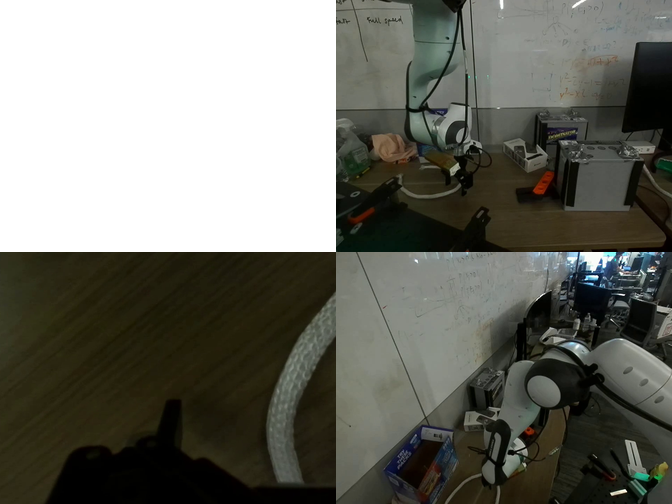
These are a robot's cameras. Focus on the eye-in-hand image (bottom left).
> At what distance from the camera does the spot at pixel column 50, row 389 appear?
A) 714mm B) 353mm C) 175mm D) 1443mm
C
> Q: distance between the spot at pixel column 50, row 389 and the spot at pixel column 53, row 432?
23mm
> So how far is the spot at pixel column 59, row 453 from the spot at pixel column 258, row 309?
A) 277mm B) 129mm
B
